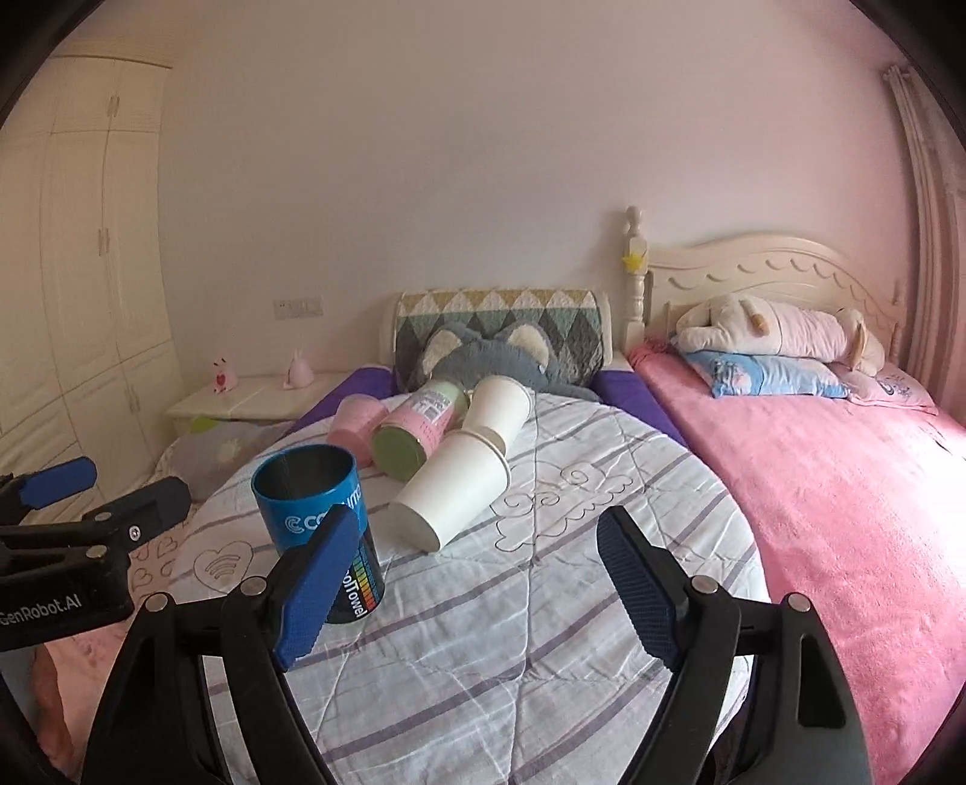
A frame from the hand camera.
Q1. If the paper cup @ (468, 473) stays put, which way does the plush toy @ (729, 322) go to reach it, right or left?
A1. Left.

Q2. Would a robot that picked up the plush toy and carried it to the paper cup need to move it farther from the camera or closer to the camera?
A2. Closer.

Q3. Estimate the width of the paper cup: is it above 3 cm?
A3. Yep.

